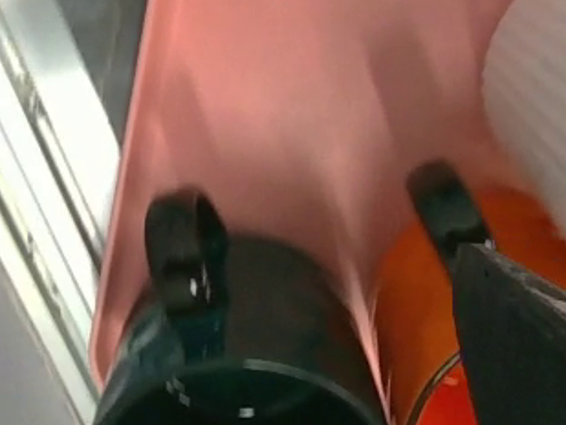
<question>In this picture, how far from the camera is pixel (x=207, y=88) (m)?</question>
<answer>Estimated at 0.261 metres.</answer>
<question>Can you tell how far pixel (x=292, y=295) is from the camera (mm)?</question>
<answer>It's about 246 millimetres away.</answer>
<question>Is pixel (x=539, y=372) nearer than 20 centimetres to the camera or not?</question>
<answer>yes</answer>
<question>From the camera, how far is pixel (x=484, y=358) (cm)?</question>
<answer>Its depth is about 13.4 centimetres.</answer>
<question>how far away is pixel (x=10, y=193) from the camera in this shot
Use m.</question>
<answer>It's roughly 0.329 metres from the lens.</answer>
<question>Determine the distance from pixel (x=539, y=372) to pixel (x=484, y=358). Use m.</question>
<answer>The distance is about 0.024 metres.</answer>
